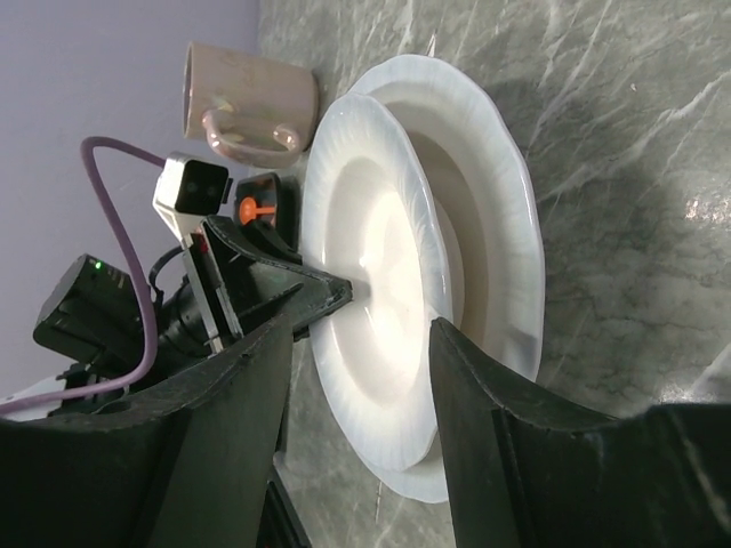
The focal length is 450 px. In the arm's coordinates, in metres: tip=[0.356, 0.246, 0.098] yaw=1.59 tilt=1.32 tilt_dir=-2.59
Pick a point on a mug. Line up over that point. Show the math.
Mug: at (247, 103)
Spot straight below the gripper: (545, 326)
Offset right in the image ≈ -0.252 m
Offset up in the image ≈ 0.195 m
Image right, in the arm's axes = (cos(yaw), sin(yaw)) = (cos(1.59), sin(1.59)) = (-0.019, 1.000)
Image up, in the arm's axes = (-sin(yaw), cos(yaw)) = (-1.000, -0.019)
Move = offset right · image right + offset up · image up = -0.252 · (-0.019, 1.000) + 0.195 · (-1.000, -0.019) = (-0.190, -0.256) m
Goal = tip + move = (0.356, 0.246) + (-0.190, -0.256) = (0.166, -0.010) m
Distance to move = √((-0.190)² + (-0.256)²) = 0.319 m
Lined up before the move (within 0.02 m)? 0.319 ≥ 0.02, so no
